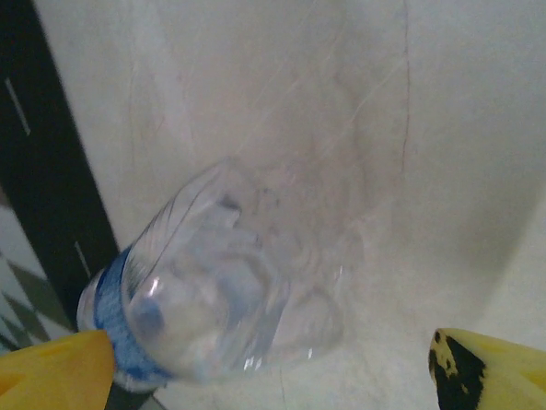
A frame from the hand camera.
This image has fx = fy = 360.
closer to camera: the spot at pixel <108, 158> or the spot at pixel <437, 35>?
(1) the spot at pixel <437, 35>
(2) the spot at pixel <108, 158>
(1) the spot at pixel <437, 35>

